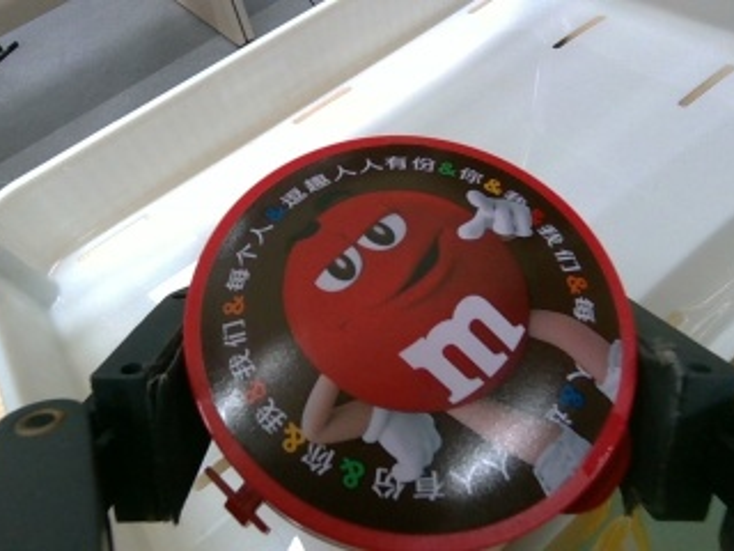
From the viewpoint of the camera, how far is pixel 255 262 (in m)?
0.080

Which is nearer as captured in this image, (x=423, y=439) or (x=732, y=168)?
(x=423, y=439)

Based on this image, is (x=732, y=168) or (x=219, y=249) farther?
(x=732, y=168)

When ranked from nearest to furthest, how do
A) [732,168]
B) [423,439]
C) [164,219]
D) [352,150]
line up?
[423,439] < [352,150] < [732,168] < [164,219]

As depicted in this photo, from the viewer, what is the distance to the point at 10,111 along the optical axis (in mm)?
1686

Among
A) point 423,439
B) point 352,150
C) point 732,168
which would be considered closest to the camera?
point 423,439

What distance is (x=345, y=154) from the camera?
9.0 cm

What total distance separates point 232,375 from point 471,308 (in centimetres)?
3.7

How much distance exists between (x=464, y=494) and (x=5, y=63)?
97.43 inches

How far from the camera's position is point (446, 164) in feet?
0.297

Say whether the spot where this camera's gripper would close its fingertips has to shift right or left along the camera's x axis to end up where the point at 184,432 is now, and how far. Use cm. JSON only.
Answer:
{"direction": "left", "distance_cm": 3.4}

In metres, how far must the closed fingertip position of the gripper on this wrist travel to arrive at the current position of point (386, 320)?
0.038

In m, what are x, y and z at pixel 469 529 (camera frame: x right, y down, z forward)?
(0.013, 0.032, 0.063)

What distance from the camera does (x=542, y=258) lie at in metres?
0.082

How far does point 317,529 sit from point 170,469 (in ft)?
0.082

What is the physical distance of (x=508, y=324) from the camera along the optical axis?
76 millimetres

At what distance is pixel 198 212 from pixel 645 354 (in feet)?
0.643

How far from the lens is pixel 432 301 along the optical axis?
7.8 centimetres

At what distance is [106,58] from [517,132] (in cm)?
197.9

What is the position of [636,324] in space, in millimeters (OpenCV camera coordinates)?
(43, 8, 82)

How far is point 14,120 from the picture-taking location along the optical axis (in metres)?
1.646

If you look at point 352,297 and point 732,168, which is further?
point 732,168

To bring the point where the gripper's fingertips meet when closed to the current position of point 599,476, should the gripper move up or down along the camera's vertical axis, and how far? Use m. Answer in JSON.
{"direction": "down", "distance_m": 0.022}

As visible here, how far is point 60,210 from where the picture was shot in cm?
21.3

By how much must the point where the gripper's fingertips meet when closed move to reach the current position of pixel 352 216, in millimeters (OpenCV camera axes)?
(-8, -17, -29)

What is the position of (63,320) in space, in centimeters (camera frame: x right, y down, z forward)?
(-12.7, 1.9, 20.2)
